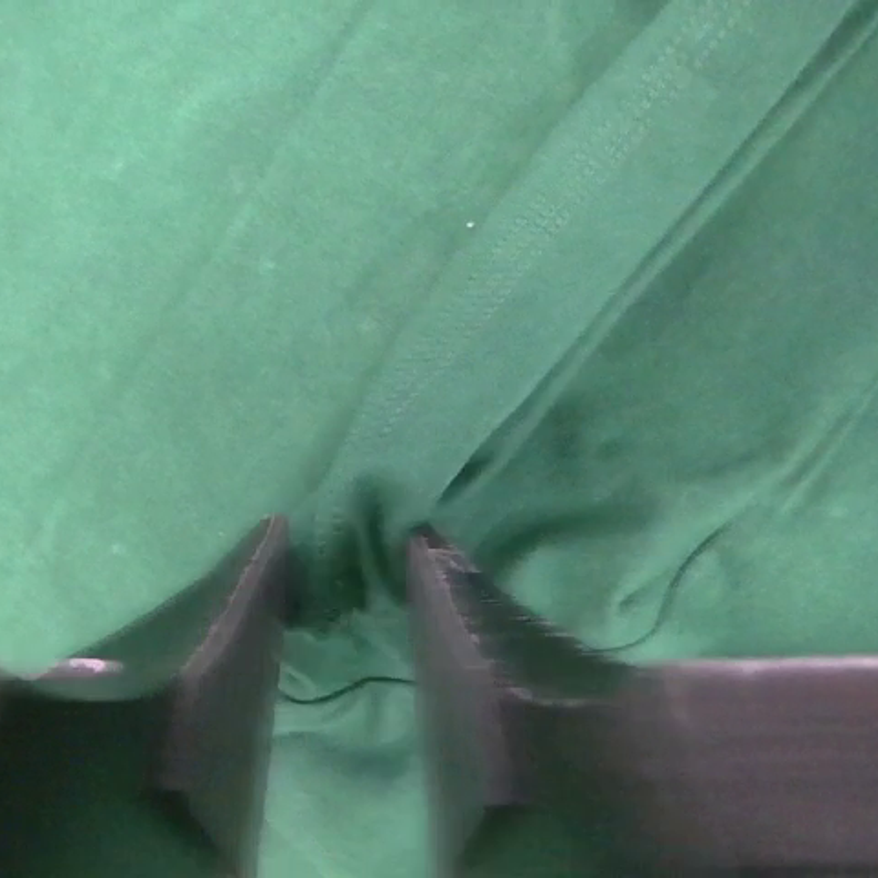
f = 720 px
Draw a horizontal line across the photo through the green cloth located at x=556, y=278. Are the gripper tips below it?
Yes.
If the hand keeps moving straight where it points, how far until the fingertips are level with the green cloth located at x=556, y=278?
The green cloth located at x=556, y=278 is 4.4 centimetres ahead.
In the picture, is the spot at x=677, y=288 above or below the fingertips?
The spot at x=677, y=288 appears above the fingertips in the picture.
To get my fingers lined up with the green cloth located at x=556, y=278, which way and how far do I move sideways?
That's 4.5 centimetres right.
